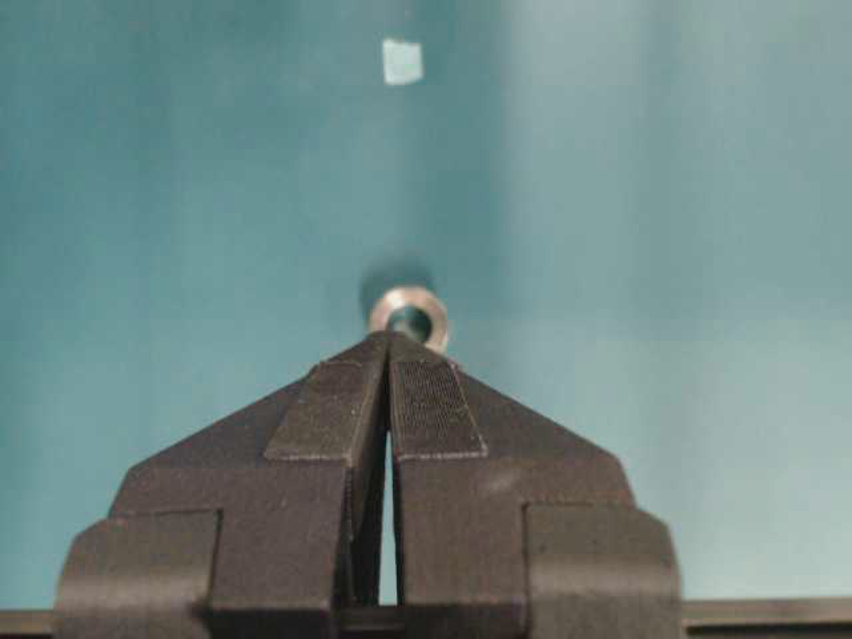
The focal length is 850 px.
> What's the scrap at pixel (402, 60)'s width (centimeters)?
1.2 cm
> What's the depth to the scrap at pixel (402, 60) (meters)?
0.259 m
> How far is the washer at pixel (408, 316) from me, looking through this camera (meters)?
0.266 m
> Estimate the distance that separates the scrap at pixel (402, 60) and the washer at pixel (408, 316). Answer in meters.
0.078 m
